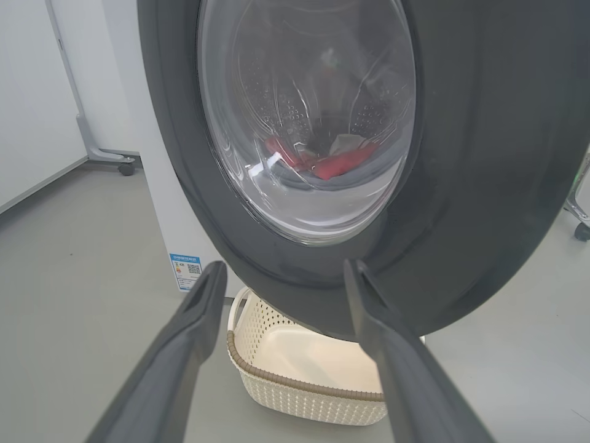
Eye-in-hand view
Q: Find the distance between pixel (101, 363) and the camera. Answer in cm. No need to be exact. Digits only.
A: 54
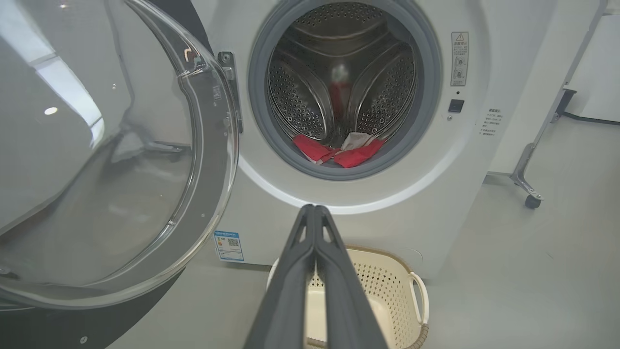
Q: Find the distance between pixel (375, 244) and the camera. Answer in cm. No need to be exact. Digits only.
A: 57
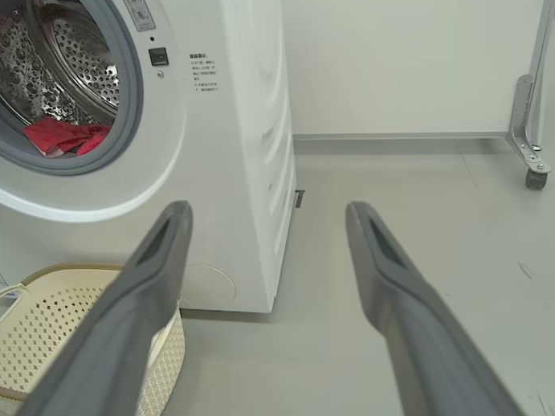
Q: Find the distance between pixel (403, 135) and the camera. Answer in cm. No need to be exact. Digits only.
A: 118
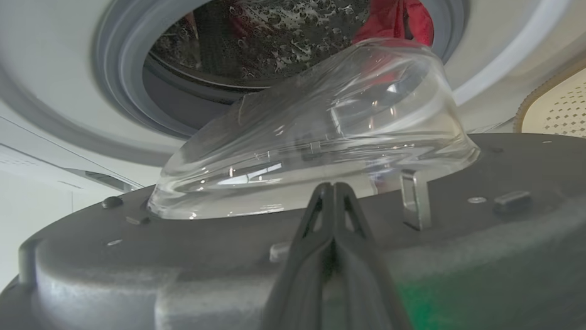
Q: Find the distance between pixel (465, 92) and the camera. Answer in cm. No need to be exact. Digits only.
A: 38
